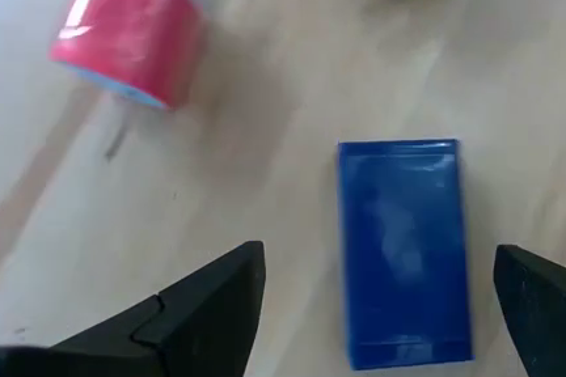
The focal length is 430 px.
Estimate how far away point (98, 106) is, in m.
0.130
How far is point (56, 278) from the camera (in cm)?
12.6
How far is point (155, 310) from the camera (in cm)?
6.9
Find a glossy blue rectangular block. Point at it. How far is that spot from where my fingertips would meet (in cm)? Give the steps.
Where the fingertips would meet: at (381, 269), depth ≈ 11.0 cm
Glossy blue rectangular block: at (408, 312), depth ≈ 11.3 cm
Forward = object depth − fingertip depth = 11.3 − 11.0 = 0.3 cm
Right of the fingertips ≈ 0.8 cm
Down from the fingertips ≈ 1.2 cm
Straight-line distance = √(forward² + right² + down²) = √(0.3² + 0.8² + 1.2²) = 1.5 cm
